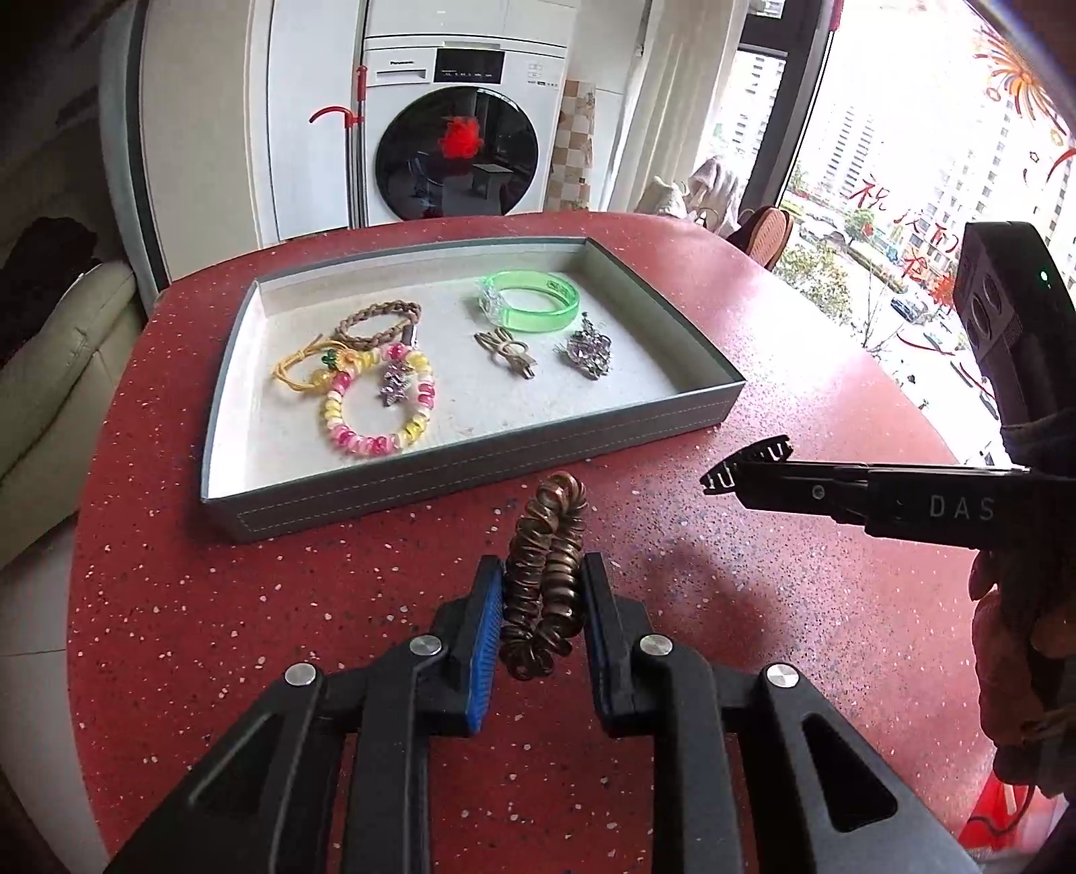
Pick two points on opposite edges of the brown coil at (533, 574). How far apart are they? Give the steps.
Physical span ≈ 2.1 cm
Edges: (505, 573), (578, 578)
Span in pixels = √((578 − 505)² + (578 − 573)²) = 73 px
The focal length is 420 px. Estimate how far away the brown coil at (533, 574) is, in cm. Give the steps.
Depth = focal length × physical span ÷ span in pixels = 420 × 2.1 ÷ 73 = 12.1 cm
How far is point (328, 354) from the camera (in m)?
0.22
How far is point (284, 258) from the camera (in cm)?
33.4
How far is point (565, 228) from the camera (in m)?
0.44
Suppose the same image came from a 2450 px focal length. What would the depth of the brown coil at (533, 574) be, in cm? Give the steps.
Depth = focal length × physical span ÷ span in pixels = 2450 × 2.1 ÷ 73 = 70.5 cm
